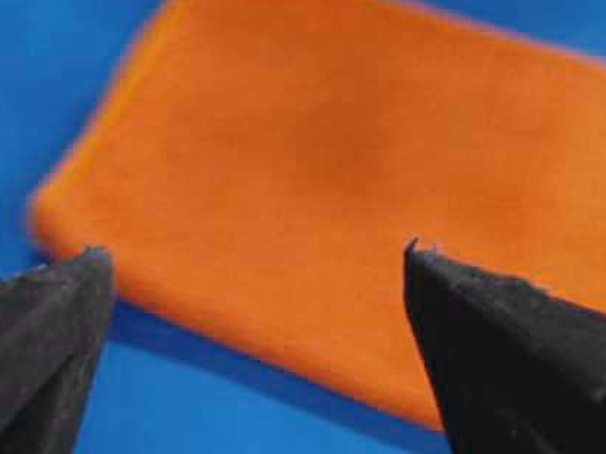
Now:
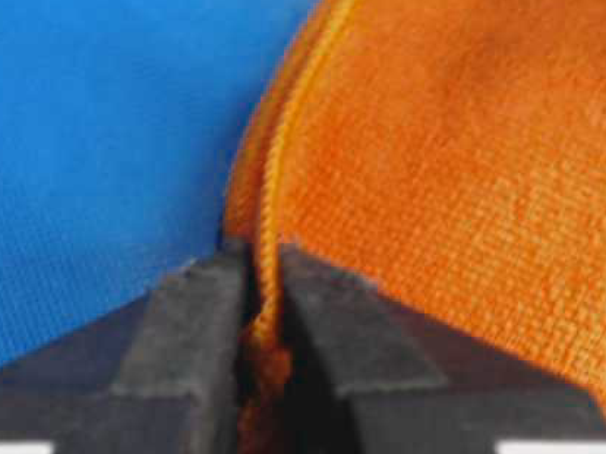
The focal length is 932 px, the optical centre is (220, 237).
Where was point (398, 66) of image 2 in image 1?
[136, 88]
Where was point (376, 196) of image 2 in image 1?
[120, 150]
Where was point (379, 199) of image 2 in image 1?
[121, 151]
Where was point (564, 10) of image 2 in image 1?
[231, 53]
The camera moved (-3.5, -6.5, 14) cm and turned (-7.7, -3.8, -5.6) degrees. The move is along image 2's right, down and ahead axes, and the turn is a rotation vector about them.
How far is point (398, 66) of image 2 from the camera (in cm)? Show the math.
Same point in image 1: (136, 88)
Lens distortion: small
Corrected for the turn = (136, 88) rotated by (7.7, 3.8, 5.6) degrees = (218, -48)
Parallax in x = 218 - 398 = -180 px
Pixels from centre = 218 - 220 = -2 px
Depth = (focal length * move right - pixels from centre * move ahead) / parallax = (932 * (-3.5) - (-2) * 14) / (-180) = (-3262 - (-28)) / (-180) = -3234 / (-180) = 18.0 cm
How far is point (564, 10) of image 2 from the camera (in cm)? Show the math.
Same point in image 1: (231, 53)
Lens distortion: small
Corrected for the turn = (231, 53) rotated by (7.7, 3.8, 5.6) degrees = (319, -77)
Parallax in x = 319 - 564 = -245 px
Pixels from centre = 319 - 220 = 99 px
Depth = (focal length * move right - pixels from centre * move ahead) / parallax = (932 * (-3.5) - 99 * 14) / (-245) = (-3262 - 1386) / (-245) = -4648 / (-245) = 19.0 cm
